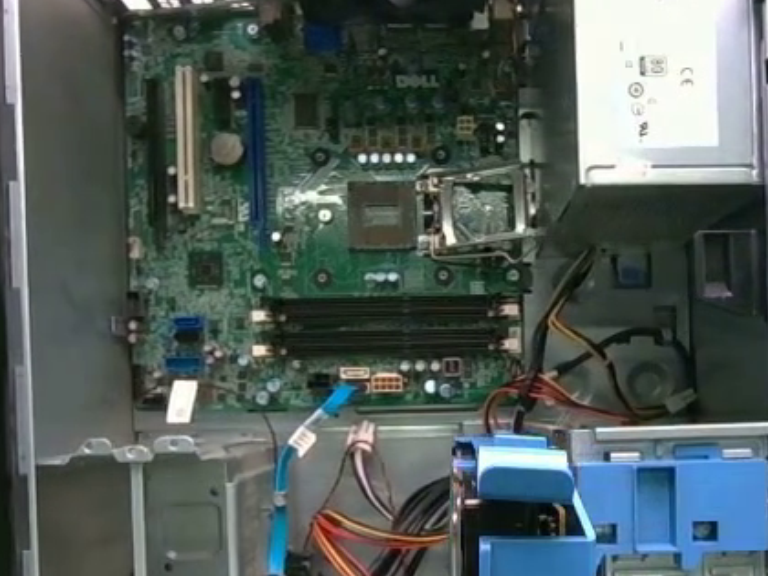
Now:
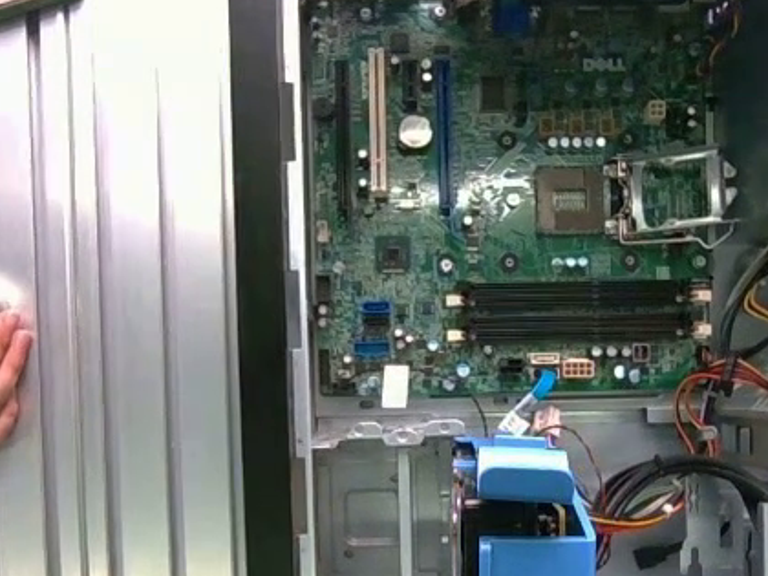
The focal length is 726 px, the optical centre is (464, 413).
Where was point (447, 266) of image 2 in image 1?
[260, 281]
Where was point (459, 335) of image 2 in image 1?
[264, 350]
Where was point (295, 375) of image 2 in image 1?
[17, 389]
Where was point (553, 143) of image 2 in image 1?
[363, 159]
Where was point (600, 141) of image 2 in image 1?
[410, 157]
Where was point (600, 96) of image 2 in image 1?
[413, 112]
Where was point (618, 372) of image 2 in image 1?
[429, 386]
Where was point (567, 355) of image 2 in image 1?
[378, 370]
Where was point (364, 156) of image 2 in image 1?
[173, 172]
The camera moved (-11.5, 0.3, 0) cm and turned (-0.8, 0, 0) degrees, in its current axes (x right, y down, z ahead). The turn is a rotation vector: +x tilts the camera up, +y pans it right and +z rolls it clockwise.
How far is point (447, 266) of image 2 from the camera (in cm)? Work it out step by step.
Match in image 1: (260, 281)
Lens distortion: small
Without the rotation = (260, 281) rotated by (0.8, 0, 0) degrees = (259, 271)
Shift in x = 259 - 447 = -188 px
Pixels from centre = 259 - 464 = -205 px
Depth = (focal length * move right - pixels from centre * move ahead) / shift = (726 * (-11.5) - (-205) * 0) / (-188) = (-8349 - 0) / (-188) = -8349 / (-188) = 44.4 cm
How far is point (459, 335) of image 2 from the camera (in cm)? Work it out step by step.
Match in image 1: (264, 350)
Lens distortion: small
Without the rotation = (264, 350) rotated by (0.8, 0, 0) degrees = (264, 340)
Shift in x = 264 - 459 = -195 px
Pixels from centre = 264 - 464 = -200 px
Depth = (focal length * move right - pixels from centre * move ahead) / shift = (726 * (-11.5) - (-200) * 0) / (-195) = (-8349 - 0) / (-195) = -8349 / (-195) = 42.8 cm
